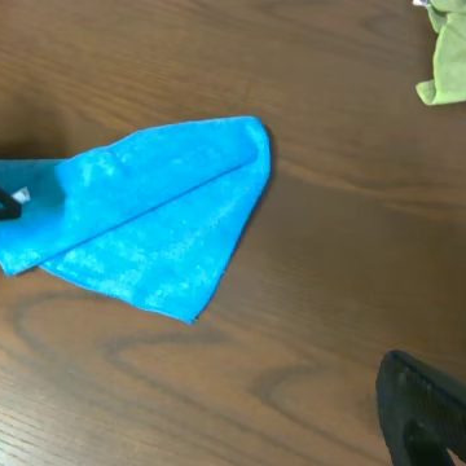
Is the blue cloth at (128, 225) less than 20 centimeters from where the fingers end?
No
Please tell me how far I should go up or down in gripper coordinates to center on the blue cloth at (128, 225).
Down 9.7 centimeters
